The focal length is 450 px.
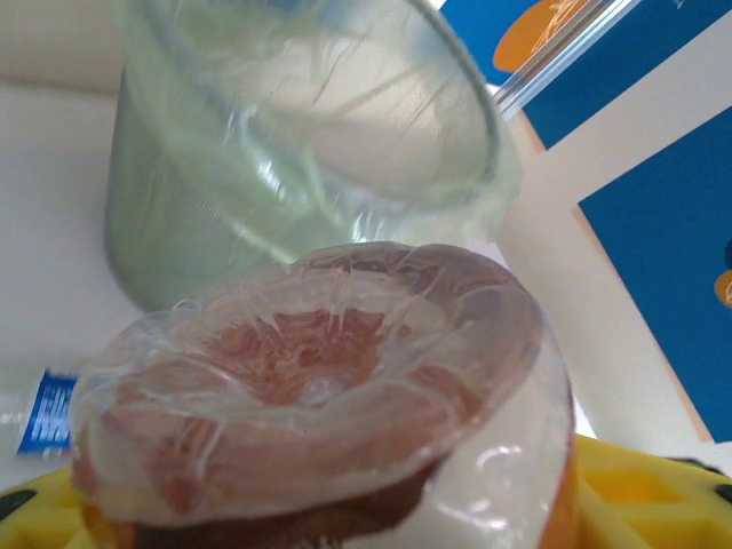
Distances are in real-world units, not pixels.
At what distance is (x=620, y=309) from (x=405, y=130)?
21.24 inches

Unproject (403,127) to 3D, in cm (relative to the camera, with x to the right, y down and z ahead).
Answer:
(3.3, -13.2, 40.5)

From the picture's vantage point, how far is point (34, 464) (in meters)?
0.294

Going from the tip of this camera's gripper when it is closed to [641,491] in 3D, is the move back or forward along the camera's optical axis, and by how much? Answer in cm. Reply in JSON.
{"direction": "back", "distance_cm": 3.2}

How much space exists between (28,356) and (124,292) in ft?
0.288

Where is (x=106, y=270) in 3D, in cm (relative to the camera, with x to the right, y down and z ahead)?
(-23.9, -0.3, 41.0)

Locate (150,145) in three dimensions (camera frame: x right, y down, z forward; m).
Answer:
(-0.127, -0.075, 0.263)

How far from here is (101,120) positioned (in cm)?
48.0

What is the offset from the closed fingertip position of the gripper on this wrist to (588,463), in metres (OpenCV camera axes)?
(0.033, -0.006, -0.025)

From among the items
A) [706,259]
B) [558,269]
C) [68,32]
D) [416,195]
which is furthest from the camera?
[558,269]

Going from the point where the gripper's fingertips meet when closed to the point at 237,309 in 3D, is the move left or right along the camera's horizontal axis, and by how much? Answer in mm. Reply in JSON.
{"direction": "left", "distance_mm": 33}

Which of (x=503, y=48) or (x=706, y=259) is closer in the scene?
(x=706, y=259)

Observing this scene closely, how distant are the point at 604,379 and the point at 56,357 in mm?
781

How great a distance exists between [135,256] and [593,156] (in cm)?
70.5

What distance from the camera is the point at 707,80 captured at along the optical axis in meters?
0.621

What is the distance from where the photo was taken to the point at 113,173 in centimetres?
33.4

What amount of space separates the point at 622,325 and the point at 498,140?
55.0 cm

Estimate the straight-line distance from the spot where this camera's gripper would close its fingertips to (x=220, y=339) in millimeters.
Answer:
40

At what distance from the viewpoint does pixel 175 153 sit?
23.7 cm

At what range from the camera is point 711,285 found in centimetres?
63.9

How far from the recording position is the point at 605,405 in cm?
76.8

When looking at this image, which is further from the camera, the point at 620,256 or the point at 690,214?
the point at 620,256

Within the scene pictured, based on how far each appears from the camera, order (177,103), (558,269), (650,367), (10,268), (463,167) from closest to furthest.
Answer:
(177,103)
(463,167)
(10,268)
(650,367)
(558,269)

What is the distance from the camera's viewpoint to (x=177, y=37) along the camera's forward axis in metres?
0.195

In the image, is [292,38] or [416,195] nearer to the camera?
[416,195]

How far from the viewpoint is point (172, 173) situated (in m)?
0.261

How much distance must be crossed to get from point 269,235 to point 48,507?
197 mm
